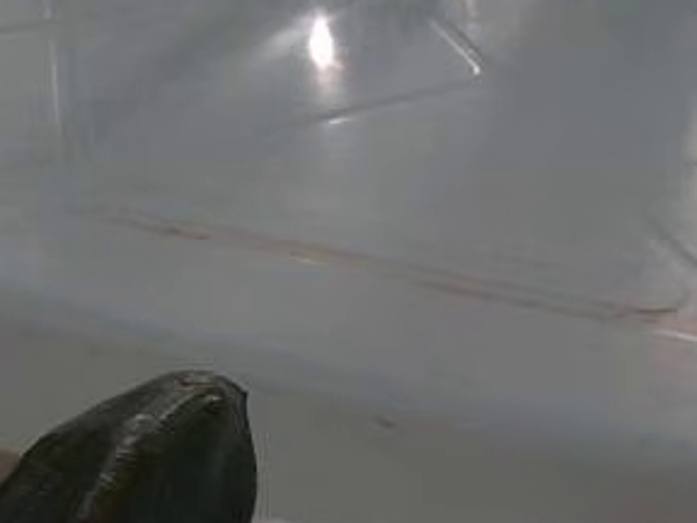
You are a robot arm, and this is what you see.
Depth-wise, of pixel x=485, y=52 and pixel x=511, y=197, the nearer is pixel x=511, y=197.
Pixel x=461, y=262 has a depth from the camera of 19.1 cm.
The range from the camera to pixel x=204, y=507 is 9.1 cm.
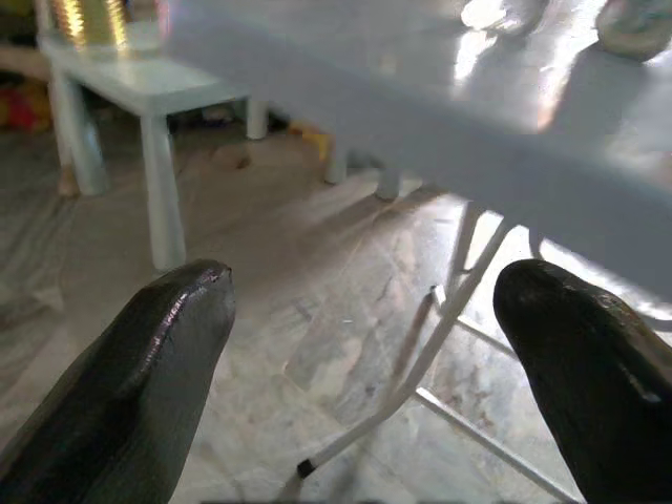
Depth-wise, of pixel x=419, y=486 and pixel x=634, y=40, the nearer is pixel x=634, y=40.
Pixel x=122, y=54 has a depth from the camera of 100.5 cm.
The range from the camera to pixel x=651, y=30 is 31.3 cm.
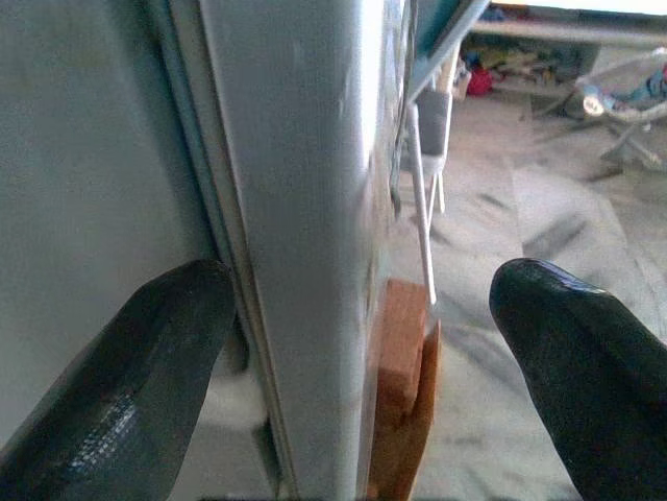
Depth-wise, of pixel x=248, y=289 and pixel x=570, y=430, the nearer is pixel x=570, y=430.
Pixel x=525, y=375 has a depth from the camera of 9.0 cm.
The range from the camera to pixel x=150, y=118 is 7.2 cm.
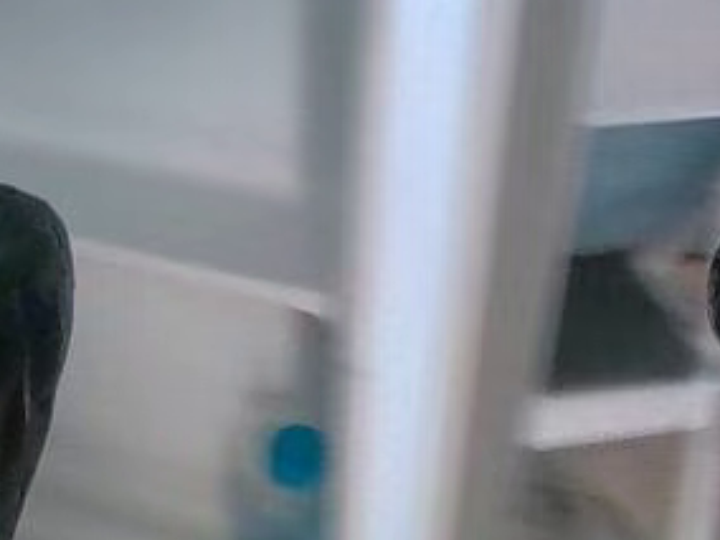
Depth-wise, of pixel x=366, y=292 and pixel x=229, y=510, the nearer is pixel x=366, y=292.
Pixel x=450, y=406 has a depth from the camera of 41.9 cm.
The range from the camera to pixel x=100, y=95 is 42.4 cm.
